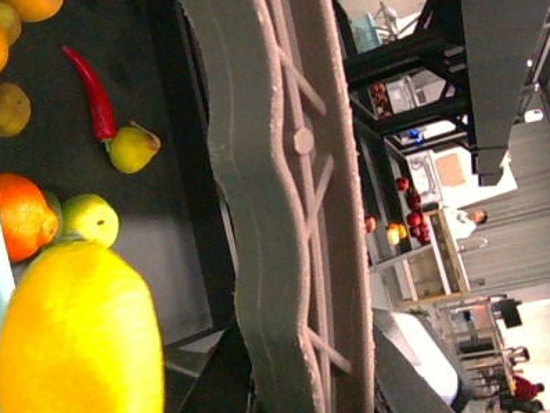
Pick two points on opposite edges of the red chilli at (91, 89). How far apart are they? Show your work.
True size ≈ 13.1 cm
Edge pixels: (78, 53), (109, 137)
Size in the image = √((109 − 78)² + (137 − 53)²) = 90 px
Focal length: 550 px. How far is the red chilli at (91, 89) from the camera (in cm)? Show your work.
Depth = focal length × true size / size in the image = 550 × 13.1 / 90 = 80.1 cm
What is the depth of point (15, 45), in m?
0.703
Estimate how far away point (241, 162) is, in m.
0.067
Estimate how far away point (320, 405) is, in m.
0.064
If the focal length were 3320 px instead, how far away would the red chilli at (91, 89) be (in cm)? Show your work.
Depth = focal length × true size / size in the image = 3320 × 13.1 / 90 = 483.2 cm
